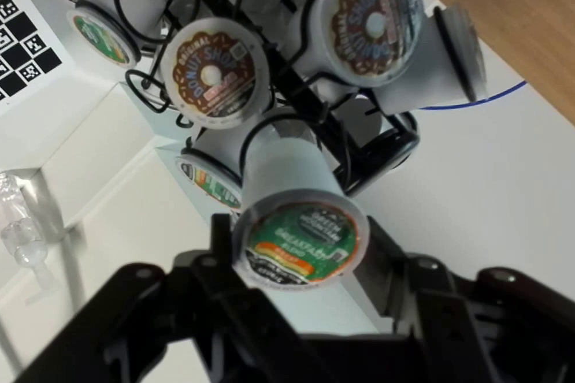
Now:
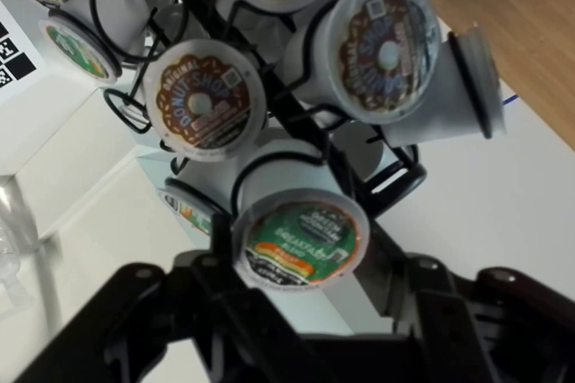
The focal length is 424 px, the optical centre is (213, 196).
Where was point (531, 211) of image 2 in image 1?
[546, 195]
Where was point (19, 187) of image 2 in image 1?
[45, 179]
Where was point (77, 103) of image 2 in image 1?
[98, 98]
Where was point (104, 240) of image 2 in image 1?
[125, 228]
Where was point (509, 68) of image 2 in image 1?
[505, 45]
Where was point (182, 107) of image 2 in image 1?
[196, 79]
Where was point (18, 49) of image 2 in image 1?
[46, 45]
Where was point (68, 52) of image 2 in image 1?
[92, 41]
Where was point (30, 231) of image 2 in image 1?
[56, 221]
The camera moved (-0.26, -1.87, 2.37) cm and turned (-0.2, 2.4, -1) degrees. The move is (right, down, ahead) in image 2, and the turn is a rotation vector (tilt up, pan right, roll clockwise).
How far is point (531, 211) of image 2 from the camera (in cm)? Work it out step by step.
Match in image 1: (546, 195)
Lens distortion: small
Without the rotation = (546, 195) rotated by (0.2, -2.4, 1) degrees = (518, 199)
Shift in x = 518 - 531 = -13 px
Pixels from centre = 518 - 213 = 305 px
Depth = (focal length × move right - pixels from centre × move ahead) / shift = (424 × (-0.26) - 305 × 2.37) / (-13) = (-110.24 - 722.85) / (-13) = -833.09 / (-13) = 64.1 cm
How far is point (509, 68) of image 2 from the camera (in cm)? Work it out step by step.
Match in image 1: (505, 45)
Lens distortion: small
Without the rotation = (505, 45) rotated by (0.2, -2.4, 1) degrees = (482, 52)
Shift in x = 482 - 509 = -27 px
Pixels from centre = 482 - 213 = 269 px
Depth = (focal length × move right - pixels from centre × move ahead) / shift = (424 × (-0.26) - 269 × 2.37) / (-27) = (-110.24 - 637.53) / (-27) = -747.77 / (-27) = 27.7 cm
